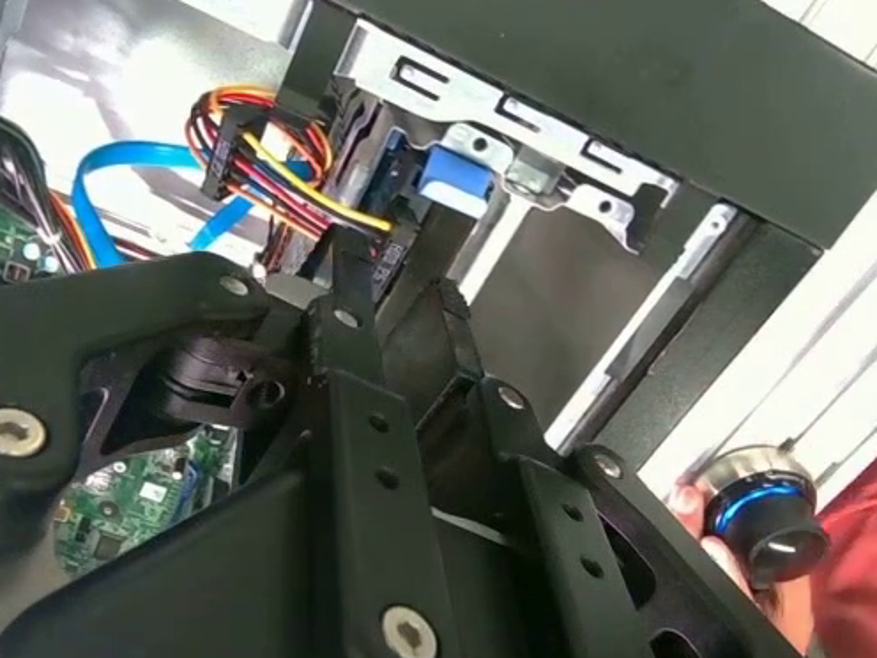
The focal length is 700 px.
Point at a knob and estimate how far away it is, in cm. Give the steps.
Pixel: (762, 522)
Endpoints: (730, 451), (789, 580)
Apparent span = √((789 − 730)² + (580 − 451)²) = 142 px
True span ≈ 7.7 cm
Depth = focal length × true span / apparent span = 700 × 7.7 / 142 = 38.0 cm
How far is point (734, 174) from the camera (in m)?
0.153
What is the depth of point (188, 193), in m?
0.334
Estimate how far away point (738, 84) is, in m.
0.144
